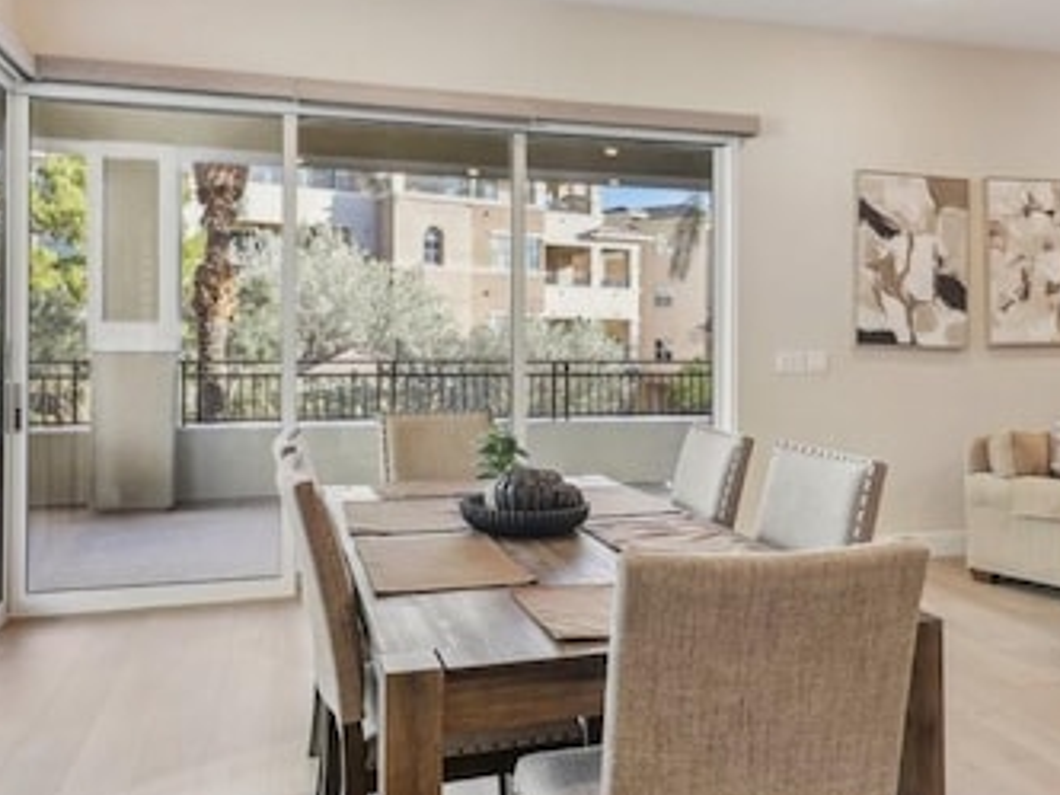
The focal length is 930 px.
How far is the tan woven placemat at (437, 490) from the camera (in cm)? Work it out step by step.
Endpoints: (378, 490), (482, 488)
Actual span: about 33.2 cm
Span in pixels = sqrt((482 - 378)^2 + (490 - 488)^2) = 104 px
Depth = focal length * actual span / span in pixels = 930 * 33.2 / 104 = 296.9 cm
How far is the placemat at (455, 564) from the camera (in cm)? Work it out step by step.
Endpoints: (364, 577), (527, 569)
Actual span: about 36.4 cm
Span in pixels = sqrt((527 - 364)^2 + (577 - 569)^2) = 163 px
Depth = focal length * actual span / span in pixels = 930 * 36.4 / 163 = 207.7 cm
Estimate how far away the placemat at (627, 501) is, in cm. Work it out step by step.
Endpoints: (586, 502), (670, 499)
Actual span: about 25.0 cm
Span in pixels = sqrt((670 - 586)^2 + (502 - 499)^2) = 84 px
Depth = focal length * actual span / span in pixels = 930 * 25.0 / 84 = 276.8 cm
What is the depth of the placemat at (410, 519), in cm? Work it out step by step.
Endpoints: (343, 519), (461, 513)
Actual span: about 32.5 cm
Span in pixels = sqrt((461 - 343)^2 + (519 - 513)^2) = 118 px
Depth = focal length * actual span / span in pixels = 930 * 32.5 / 118 = 256.1 cm
